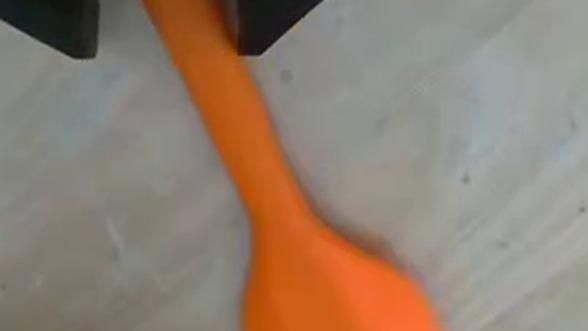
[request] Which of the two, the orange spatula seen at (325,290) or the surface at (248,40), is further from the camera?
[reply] orange spatula seen at (325,290)
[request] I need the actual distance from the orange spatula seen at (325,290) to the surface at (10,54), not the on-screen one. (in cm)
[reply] 7.1
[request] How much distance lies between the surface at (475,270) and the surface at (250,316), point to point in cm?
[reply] 4.4
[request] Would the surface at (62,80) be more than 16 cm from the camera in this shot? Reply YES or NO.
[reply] NO
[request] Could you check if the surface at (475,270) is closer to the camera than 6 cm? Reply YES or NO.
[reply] NO
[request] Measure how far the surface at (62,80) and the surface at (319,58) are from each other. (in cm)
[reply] 4.5
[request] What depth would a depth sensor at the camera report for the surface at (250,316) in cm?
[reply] 12.5
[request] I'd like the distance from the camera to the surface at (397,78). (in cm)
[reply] 11.4
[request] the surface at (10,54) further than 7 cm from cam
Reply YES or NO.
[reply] YES
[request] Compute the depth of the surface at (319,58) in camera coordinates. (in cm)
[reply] 11.2
